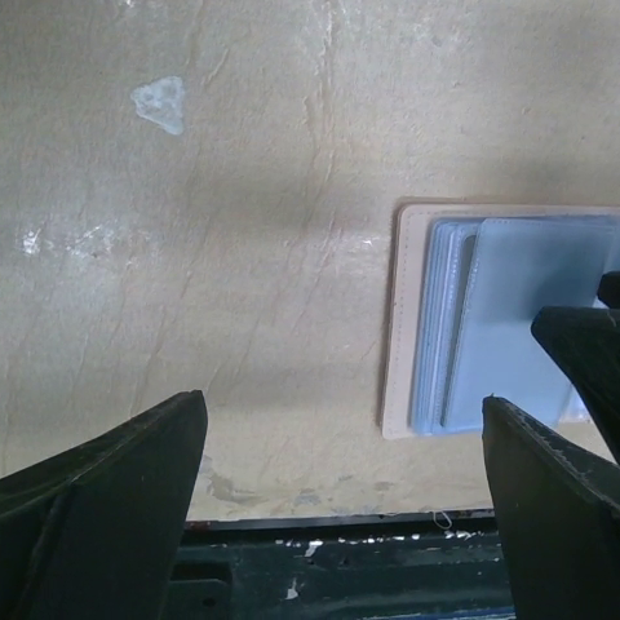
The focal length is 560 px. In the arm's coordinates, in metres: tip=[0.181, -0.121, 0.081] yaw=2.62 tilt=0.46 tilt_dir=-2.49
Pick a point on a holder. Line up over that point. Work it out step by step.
Holder: pixel (402, 324)
Going straight down, the gripper lands at: (312, 301)
Gap right in the image ≈ 0.036 m
Gap up in the image ≈ -0.012 m
Image right, in the arm's axes = (cos(yaw), sin(yaw)) = (cos(2.62), sin(2.62)) = (-0.867, 0.498)
Image up, in the arm's axes = (-sin(yaw), cos(yaw)) = (-0.498, -0.867)
Move = gap right * image right + gap up * image up = 0.036 * (-0.867, 0.498) + (-0.012) * (-0.498, -0.867) = (-0.025, 0.028) m
New position = tip + move = (0.181, -0.121) + (-0.025, 0.028) = (0.156, -0.093) m
Distance to move = sqrt((-0.025)^2 + 0.028^2) = 0.038 m
Lined up before moving (within 0.02 m)? 0.038 >= 0.02, so no
